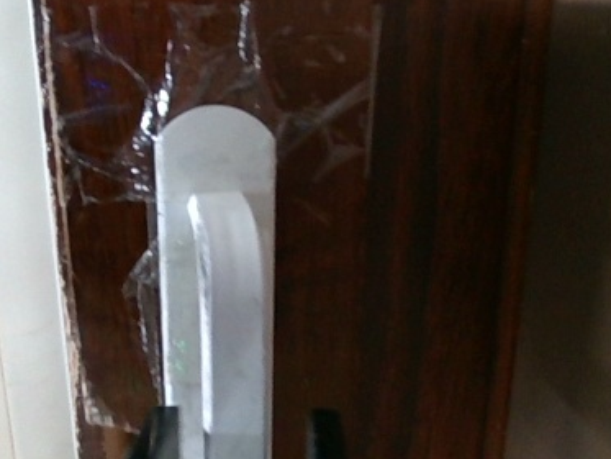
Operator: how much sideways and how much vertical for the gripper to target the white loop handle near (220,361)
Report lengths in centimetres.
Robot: Left: 0.1 centimetres and up: 2.1 centimetres
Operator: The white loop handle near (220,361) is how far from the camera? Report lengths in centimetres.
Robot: About 14.2 centimetres
